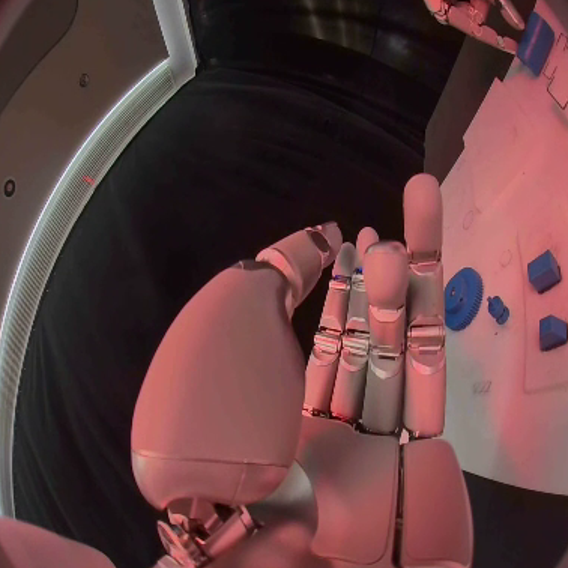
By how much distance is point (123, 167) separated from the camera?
885 millimetres

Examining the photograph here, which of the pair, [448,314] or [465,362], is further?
[448,314]

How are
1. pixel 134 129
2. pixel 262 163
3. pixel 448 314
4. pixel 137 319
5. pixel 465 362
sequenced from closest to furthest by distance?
1. pixel 465 362
2. pixel 448 314
3. pixel 137 319
4. pixel 262 163
5. pixel 134 129

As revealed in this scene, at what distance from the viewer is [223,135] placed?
845 millimetres

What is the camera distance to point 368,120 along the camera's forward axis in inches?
33.88

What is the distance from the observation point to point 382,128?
2.764ft

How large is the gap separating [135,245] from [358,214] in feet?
2.812

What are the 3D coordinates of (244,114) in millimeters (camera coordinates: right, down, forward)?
(-203, -684, 890)

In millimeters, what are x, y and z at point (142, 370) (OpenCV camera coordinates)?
(-465, 220, 547)

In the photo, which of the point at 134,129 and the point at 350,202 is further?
the point at 134,129

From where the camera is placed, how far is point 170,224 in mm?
705

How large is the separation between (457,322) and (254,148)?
0.859m

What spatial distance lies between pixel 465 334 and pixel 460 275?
53 millimetres

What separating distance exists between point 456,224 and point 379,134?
0.795 m

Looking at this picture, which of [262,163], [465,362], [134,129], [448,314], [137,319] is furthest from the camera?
[134,129]

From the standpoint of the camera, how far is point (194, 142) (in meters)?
0.854

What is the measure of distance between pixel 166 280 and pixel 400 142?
3.690 feet

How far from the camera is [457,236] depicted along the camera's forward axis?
8.75 inches

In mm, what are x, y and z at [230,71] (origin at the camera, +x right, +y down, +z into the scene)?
(-375, -1186, 1104)

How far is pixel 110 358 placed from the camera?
1.853ft

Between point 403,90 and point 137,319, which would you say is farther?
point 403,90

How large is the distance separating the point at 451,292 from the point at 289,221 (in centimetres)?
53.9

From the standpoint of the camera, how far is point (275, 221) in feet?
2.188
